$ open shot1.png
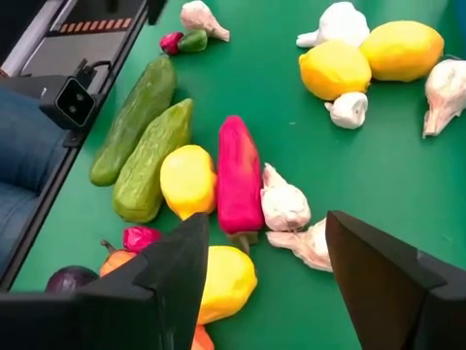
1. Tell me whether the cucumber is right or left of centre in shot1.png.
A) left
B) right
A
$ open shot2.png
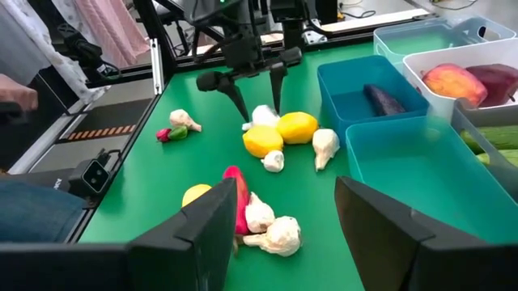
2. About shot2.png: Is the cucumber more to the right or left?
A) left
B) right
B
